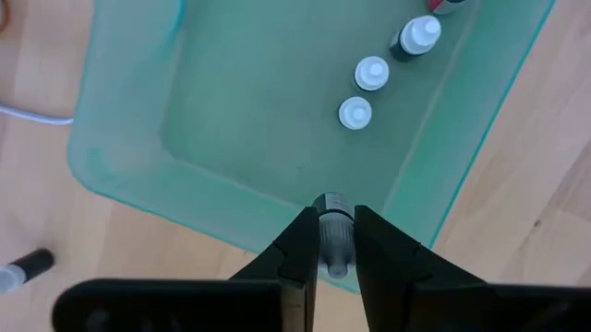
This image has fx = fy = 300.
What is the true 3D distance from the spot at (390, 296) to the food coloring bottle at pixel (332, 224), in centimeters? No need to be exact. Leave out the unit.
3
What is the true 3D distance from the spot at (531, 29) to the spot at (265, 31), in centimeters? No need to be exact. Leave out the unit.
16
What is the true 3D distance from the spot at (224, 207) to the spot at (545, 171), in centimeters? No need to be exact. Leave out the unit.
22
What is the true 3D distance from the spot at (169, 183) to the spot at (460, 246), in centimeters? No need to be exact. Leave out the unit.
21
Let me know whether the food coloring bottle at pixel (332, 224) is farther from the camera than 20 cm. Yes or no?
No.
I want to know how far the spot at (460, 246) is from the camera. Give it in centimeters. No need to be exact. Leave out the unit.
21
